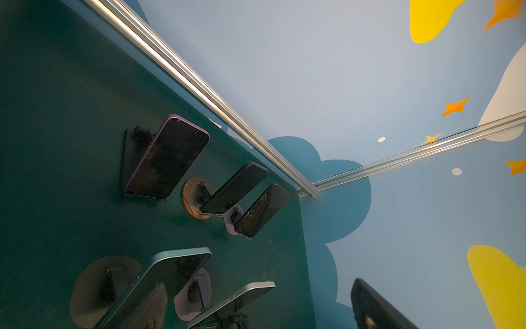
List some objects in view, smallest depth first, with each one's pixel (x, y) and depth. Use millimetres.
1. smartphone: [173, 269]; 190 mm
2. smartphone: [251, 292]; 264 mm
3. smartphone: [178, 142]; 270 mm
4. black phone stand: [137, 139]; 338 mm
5. smartphone: [251, 174]; 340 mm
6. round wooden phone stand: [193, 198]; 396 mm
7. smartphone: [275, 197]; 434 mm

